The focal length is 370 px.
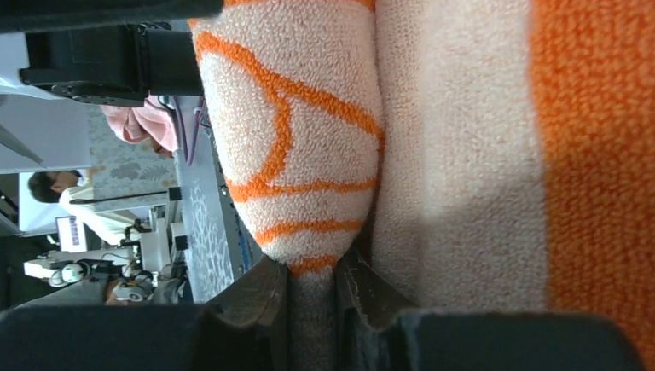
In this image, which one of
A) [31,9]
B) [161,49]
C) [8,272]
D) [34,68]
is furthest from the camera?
[8,272]

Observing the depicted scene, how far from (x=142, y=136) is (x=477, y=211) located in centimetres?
85.4

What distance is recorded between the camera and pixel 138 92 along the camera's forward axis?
0.333 metres

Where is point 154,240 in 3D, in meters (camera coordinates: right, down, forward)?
(-0.481, 0.152, 1.013)

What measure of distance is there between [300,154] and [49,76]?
11.63 inches

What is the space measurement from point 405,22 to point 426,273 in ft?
0.204

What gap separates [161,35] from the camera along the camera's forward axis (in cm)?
33.6

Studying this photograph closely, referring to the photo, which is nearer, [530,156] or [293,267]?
[530,156]

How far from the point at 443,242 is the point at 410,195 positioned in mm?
16

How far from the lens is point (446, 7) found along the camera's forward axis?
8.2cm

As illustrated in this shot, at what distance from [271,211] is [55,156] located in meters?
2.426

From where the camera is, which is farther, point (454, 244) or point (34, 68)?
point (34, 68)

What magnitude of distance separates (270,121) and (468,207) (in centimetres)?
5.2

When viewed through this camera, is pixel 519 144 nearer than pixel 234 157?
Yes

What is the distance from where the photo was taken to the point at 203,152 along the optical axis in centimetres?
49.3

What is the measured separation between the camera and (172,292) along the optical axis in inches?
39.68

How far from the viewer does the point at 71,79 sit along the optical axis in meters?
0.288

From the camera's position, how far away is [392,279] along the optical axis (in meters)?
0.105

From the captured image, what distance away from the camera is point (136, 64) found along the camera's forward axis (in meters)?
0.327

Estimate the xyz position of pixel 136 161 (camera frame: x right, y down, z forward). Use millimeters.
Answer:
(-1100, -137, 2092)

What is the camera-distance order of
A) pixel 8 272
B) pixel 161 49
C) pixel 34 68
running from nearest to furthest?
pixel 34 68 < pixel 161 49 < pixel 8 272

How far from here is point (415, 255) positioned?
96 millimetres

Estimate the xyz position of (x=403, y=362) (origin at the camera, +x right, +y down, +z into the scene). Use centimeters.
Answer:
(0.8, 1.8, 3.7)
